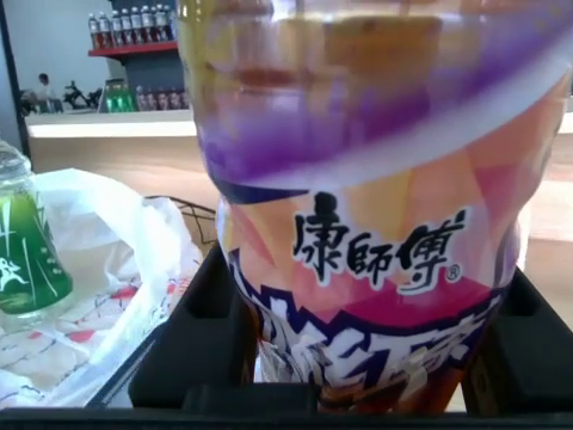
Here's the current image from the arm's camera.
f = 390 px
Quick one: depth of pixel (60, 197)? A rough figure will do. Roughly 486 millimetres.
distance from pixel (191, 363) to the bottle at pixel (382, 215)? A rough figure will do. Approximately 43 millimetres.
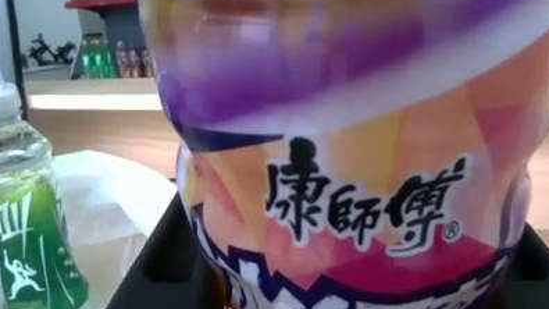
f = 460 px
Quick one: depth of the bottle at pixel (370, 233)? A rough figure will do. Roughly 63 millimetres.
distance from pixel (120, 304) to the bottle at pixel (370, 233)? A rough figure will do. Approximately 44 millimetres.
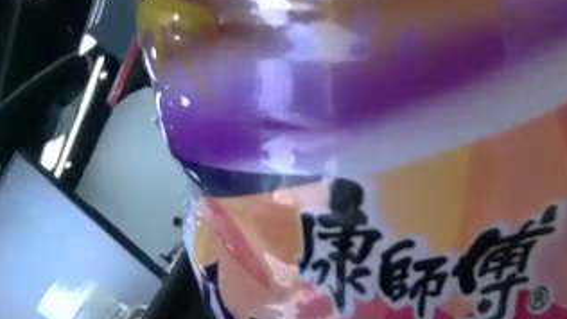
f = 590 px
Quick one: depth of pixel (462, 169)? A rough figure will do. Roughly 55 millimetres.
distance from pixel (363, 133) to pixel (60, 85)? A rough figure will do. Approximately 4542 millimetres.
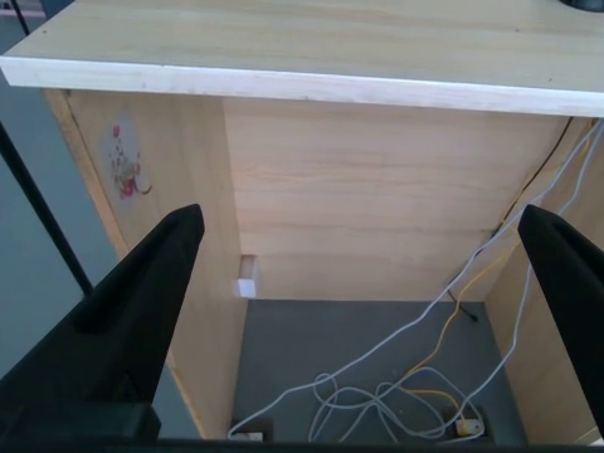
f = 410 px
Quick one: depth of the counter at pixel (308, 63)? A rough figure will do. Roughly 261 millimetres.
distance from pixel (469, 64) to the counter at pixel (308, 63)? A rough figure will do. Approximately 109 millimetres.
